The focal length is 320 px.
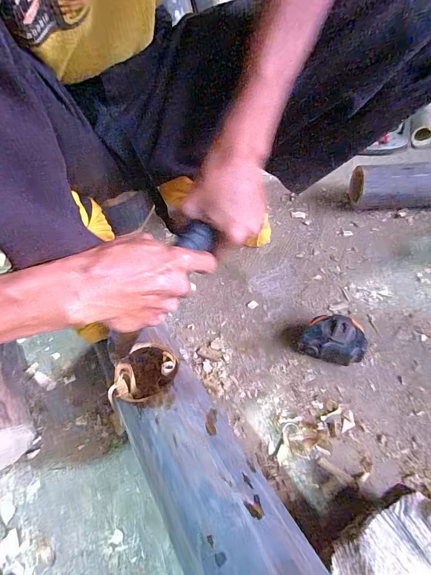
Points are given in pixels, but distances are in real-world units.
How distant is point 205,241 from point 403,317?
0.964ft

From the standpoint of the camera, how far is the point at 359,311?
0.437 m

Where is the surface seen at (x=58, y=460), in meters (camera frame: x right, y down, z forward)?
(-0.165, 0.181, 0.337)

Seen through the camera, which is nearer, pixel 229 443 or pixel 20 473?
pixel 229 443

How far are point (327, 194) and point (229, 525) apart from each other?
591 millimetres

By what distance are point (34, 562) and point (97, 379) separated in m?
0.171

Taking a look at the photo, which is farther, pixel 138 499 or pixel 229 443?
pixel 138 499

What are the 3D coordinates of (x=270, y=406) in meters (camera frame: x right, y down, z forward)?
(0.062, 0.132, 0.358)

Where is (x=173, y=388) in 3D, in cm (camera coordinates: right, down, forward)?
(-3.5, 8.5, 27.1)

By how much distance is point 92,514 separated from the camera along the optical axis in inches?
11.91

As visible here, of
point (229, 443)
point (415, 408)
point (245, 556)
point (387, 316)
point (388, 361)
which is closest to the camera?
point (245, 556)

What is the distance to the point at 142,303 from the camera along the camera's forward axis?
260 mm

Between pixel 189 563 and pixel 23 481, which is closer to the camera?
pixel 189 563

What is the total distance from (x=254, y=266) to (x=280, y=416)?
0.243m

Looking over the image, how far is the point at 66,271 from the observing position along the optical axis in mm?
226

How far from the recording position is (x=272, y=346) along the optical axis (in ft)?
1.347

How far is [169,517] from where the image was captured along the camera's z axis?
0.703ft

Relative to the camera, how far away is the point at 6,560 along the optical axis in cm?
28.1

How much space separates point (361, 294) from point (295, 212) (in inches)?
8.59

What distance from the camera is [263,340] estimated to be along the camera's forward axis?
1.374 ft

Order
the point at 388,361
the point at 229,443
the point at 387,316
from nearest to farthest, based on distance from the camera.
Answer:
the point at 229,443 < the point at 388,361 < the point at 387,316

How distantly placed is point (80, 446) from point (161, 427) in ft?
0.515

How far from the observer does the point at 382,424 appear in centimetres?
33.2
